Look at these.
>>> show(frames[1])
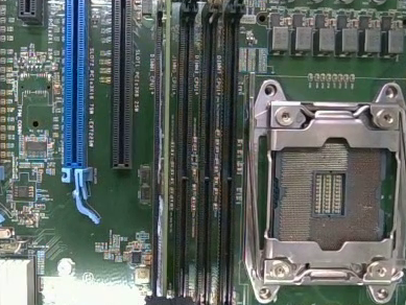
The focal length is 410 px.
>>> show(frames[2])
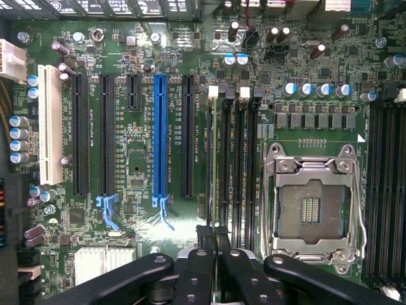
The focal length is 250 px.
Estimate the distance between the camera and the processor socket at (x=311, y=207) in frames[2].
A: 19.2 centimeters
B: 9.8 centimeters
A: 19.2 centimeters
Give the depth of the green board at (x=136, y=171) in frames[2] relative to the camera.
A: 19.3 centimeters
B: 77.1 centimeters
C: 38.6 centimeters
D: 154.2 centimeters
A: 19.3 centimeters
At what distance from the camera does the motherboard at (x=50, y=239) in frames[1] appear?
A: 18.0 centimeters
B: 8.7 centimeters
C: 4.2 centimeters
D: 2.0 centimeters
A: 18.0 centimeters
